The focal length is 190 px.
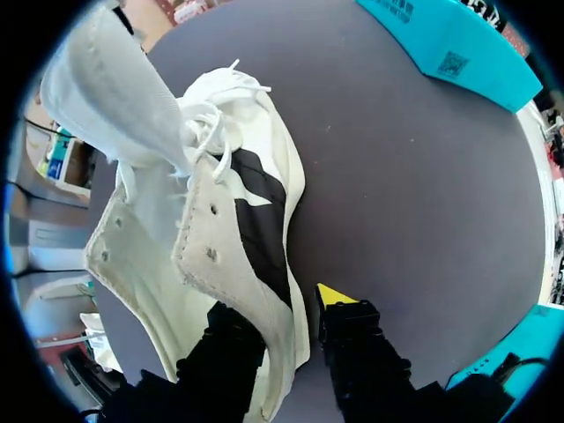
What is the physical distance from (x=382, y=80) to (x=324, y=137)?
117mm

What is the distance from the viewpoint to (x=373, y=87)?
156 mm

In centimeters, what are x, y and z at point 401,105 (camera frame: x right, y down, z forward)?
(11.6, -12.1, 15.0)

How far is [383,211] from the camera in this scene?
143 mm

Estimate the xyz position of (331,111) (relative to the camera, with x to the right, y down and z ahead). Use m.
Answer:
(0.037, -0.103, 0.158)

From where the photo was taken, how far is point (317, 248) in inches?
5.77

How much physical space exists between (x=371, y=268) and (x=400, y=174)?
0.282 feet

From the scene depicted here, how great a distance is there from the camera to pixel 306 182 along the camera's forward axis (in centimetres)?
15.3

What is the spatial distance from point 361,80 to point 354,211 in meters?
0.153

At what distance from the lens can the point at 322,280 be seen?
14.3 cm

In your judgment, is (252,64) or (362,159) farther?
(252,64)

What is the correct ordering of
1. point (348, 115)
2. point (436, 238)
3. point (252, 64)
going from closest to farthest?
point (436, 238)
point (348, 115)
point (252, 64)

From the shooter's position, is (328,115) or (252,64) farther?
(252,64)

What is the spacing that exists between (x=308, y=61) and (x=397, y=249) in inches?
9.22

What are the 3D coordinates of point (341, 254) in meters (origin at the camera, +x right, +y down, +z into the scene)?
(0.038, 0.030, 0.144)

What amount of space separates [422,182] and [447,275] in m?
0.093

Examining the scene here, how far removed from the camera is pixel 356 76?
0.161m

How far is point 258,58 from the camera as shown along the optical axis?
0.182m

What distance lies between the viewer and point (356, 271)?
140 millimetres

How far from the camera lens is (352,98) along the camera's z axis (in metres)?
0.158

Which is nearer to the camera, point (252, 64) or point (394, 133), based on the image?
point (394, 133)

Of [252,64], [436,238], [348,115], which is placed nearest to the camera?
[436,238]

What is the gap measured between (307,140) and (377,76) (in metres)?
0.132
